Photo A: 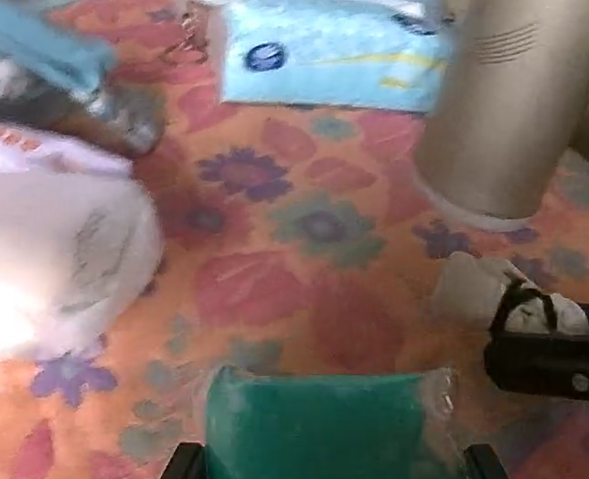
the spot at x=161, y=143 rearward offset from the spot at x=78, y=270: 130 mm
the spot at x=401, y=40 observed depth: 299 mm
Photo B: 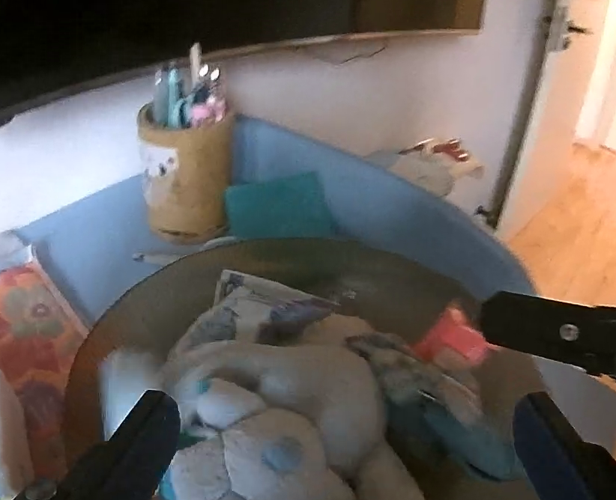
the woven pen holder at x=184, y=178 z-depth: 416 mm
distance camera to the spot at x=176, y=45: 405 mm
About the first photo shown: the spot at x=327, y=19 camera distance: 289 mm
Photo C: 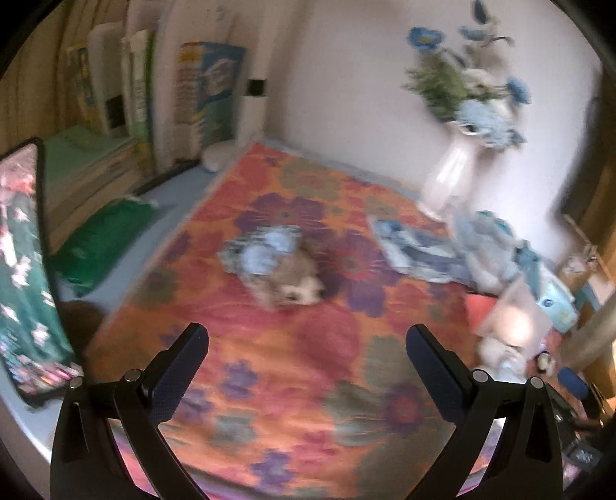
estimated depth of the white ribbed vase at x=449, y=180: 314 mm
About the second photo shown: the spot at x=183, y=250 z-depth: 449 mm
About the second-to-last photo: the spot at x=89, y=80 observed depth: 357 mm
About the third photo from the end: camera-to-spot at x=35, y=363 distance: 167 mm
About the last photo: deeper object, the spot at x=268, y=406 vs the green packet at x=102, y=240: The green packet at x=102, y=240
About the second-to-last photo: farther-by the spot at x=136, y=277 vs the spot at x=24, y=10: 138 mm
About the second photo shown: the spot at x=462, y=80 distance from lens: 1038 mm
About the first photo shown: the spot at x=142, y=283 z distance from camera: 160 mm
